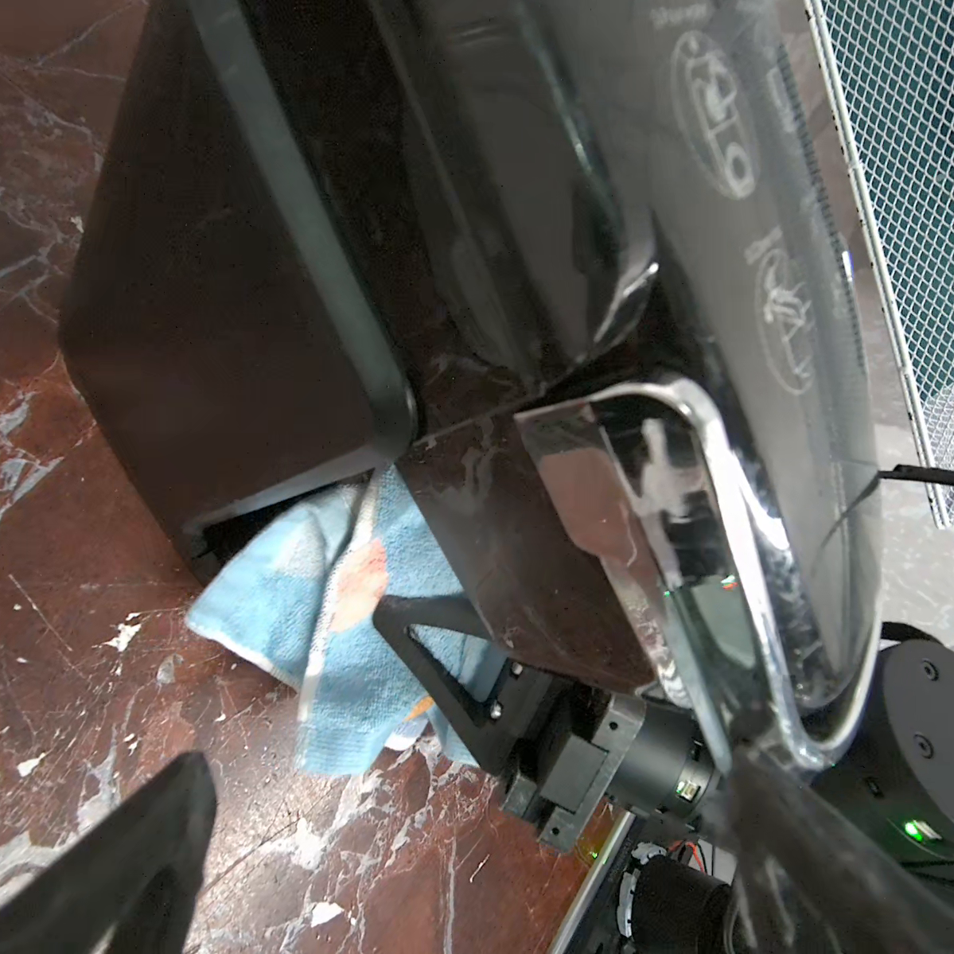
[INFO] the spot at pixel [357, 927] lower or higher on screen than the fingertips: lower
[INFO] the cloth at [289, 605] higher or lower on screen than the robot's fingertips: higher
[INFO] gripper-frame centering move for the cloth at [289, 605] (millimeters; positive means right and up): (-74, -58)
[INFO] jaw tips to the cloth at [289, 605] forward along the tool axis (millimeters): 114
